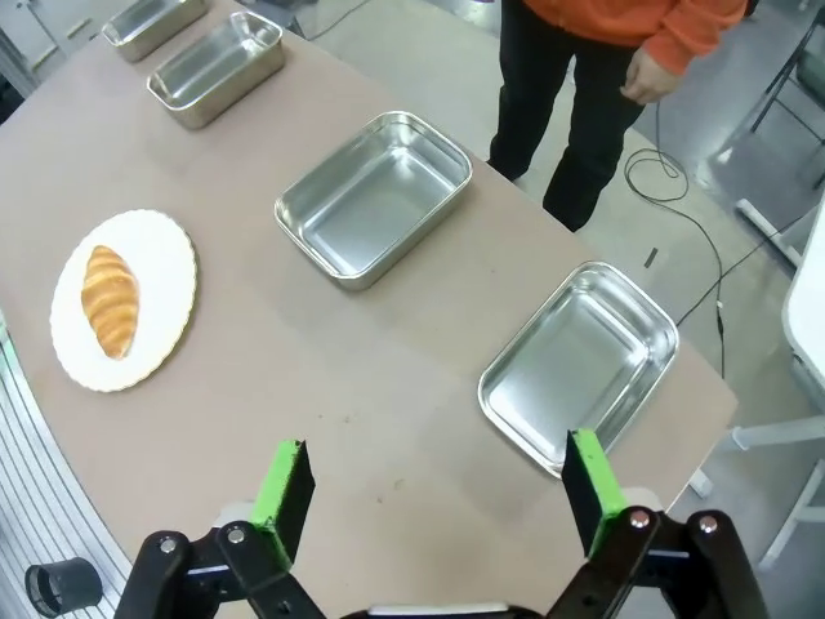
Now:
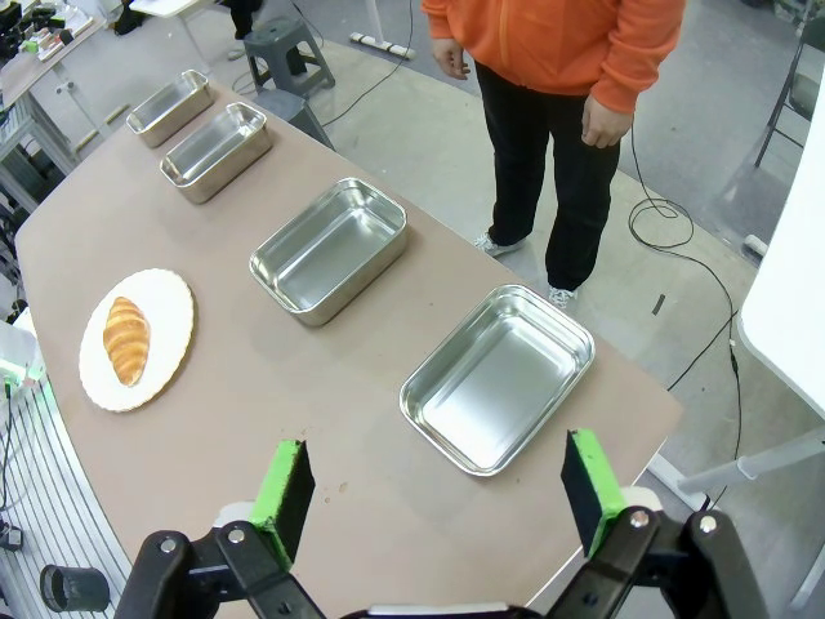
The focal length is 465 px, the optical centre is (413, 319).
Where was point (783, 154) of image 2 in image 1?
[782, 125]
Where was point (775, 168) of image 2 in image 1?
[772, 137]
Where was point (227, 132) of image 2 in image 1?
[226, 46]
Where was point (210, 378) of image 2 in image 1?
[222, 350]
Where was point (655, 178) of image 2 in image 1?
[652, 129]
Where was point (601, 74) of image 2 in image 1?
[659, 29]
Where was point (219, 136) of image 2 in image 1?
[217, 50]
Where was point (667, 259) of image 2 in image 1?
[660, 213]
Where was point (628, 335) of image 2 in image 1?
hidden
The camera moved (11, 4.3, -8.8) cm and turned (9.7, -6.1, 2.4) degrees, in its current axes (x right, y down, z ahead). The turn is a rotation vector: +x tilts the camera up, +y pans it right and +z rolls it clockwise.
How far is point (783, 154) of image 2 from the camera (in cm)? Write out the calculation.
Match in image 1: (782, 125)
Lens distortion: too large to triangulate
Depth ≈ 166.9 cm
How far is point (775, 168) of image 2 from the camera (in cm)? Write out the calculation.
Match in image 1: (772, 137)
Lens distortion: too large to triangulate
Depth ≈ 163.6 cm
